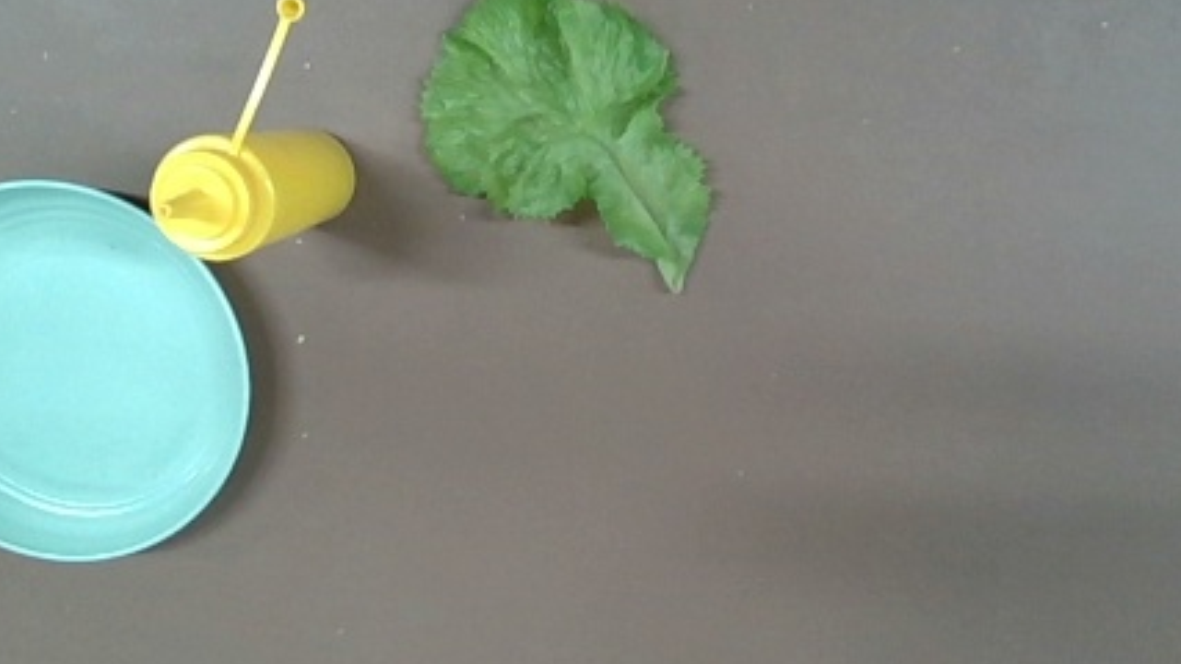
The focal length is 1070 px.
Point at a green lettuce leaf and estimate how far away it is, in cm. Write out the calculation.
Pixel: (571, 125)
Edges: (438, 54), (708, 177)
Span in the image = sqrt((708 - 438)^2 + (177 - 54)^2) = 297 px
Actual span: about 14.6 cm
Distance from the camera = focal length * actual span / span in the image = 1070 * 14.6 / 297 = 52.6 cm
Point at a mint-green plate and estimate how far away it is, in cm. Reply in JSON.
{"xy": [59, 369], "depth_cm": 55.8}
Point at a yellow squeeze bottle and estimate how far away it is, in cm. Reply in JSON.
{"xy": [258, 192], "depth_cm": 40.9}
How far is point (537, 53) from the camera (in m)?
0.518
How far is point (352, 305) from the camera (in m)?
0.555
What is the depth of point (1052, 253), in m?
0.541
